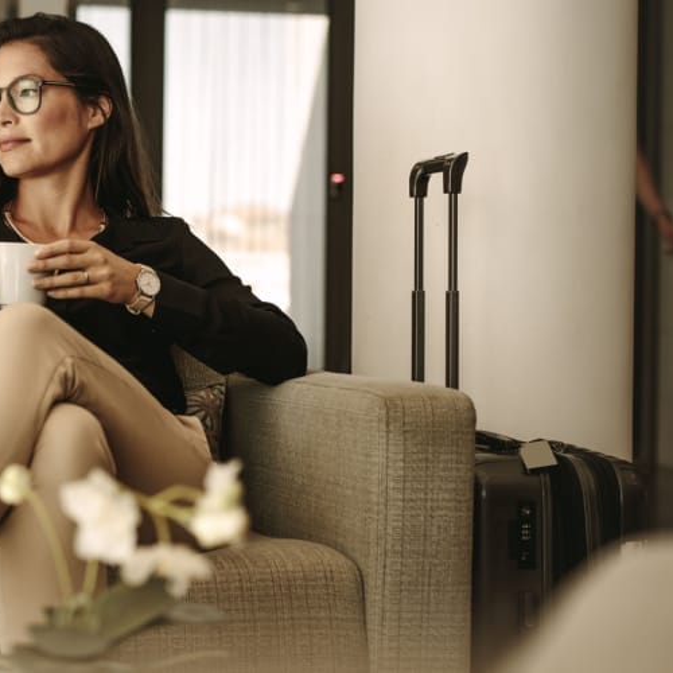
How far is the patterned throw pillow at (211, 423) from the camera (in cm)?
211.1
